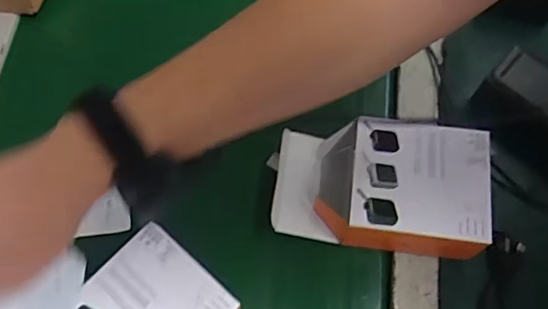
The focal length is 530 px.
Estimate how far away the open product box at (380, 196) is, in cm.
46.8
